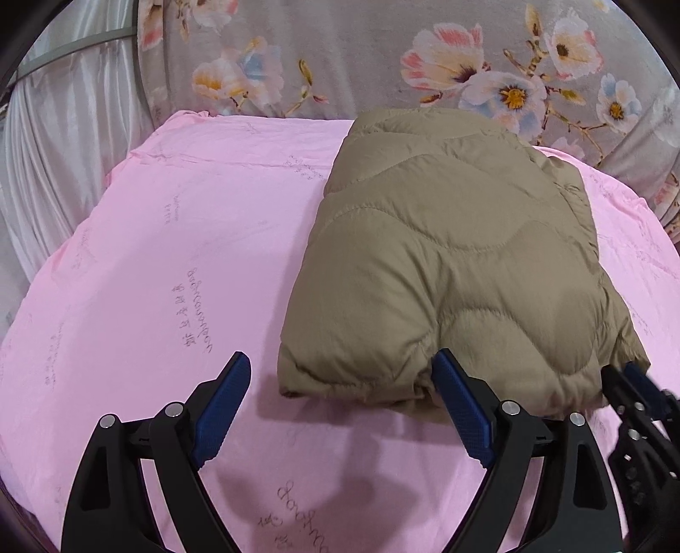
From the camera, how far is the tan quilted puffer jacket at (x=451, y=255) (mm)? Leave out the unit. 121
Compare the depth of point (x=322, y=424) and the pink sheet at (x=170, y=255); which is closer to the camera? point (x=322, y=424)
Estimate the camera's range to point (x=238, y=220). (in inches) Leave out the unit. 12.6
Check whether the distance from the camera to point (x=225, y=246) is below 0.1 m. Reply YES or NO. NO.
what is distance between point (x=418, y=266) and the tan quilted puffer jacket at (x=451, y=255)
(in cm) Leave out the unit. 1.8
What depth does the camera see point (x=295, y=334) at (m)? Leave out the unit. 0.125
